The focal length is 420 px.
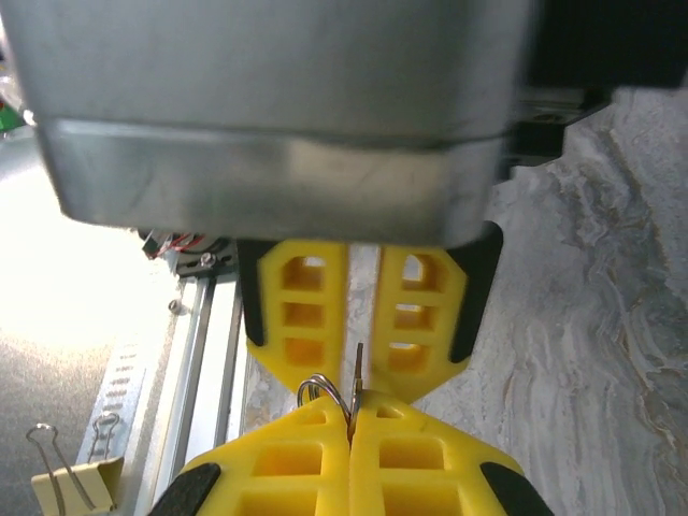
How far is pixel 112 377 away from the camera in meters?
0.346

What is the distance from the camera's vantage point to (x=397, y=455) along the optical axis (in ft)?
0.238

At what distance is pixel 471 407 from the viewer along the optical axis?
0.266m

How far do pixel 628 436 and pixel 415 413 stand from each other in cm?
22.7

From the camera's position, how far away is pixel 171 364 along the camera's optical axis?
0.340m

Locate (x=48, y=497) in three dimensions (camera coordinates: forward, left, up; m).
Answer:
(0.274, 0.195, -0.157)

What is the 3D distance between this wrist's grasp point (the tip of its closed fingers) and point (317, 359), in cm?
2.3

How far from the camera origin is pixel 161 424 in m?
0.309

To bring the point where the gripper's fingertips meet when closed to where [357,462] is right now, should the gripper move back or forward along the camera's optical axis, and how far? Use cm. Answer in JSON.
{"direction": "back", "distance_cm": 2.9}

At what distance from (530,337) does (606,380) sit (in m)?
0.050

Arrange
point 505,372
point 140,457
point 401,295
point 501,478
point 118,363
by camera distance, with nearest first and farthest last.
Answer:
point 501,478
point 401,295
point 505,372
point 140,457
point 118,363

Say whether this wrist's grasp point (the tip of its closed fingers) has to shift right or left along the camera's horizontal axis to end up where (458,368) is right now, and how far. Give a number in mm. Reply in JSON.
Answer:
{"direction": "right", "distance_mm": 29}

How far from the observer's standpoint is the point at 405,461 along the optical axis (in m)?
0.073

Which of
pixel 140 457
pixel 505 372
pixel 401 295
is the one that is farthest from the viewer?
pixel 140 457

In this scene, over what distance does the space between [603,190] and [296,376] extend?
0.335m

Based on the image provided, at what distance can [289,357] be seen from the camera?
0.372 feet

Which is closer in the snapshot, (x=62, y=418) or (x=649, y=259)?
(x=649, y=259)

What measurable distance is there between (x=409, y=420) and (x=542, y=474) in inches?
8.17

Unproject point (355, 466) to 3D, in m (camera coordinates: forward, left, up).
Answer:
(0.063, -0.001, -0.031)

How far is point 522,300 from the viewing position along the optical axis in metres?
0.303

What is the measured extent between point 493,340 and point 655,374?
0.094 metres

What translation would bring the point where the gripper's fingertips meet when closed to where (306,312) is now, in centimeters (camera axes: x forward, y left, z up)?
(1.6, 1.1, 2.1)

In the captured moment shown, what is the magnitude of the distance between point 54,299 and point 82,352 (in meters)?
0.090

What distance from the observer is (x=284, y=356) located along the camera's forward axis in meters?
0.112

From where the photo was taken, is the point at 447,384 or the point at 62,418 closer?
the point at 447,384

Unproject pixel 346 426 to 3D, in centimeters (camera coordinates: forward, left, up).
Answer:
(7.6, 0.0, -3.1)

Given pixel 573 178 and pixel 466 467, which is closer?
pixel 466 467
